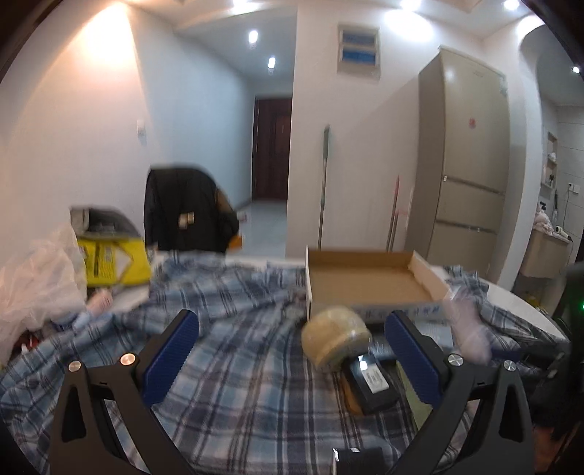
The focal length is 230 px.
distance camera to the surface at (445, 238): 1.09 m
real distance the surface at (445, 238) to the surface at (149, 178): 1.86 m
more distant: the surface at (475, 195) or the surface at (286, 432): The surface at (475, 195)
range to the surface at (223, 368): 0.22 m
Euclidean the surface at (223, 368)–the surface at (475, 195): 1.42 m
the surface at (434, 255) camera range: 1.14 m
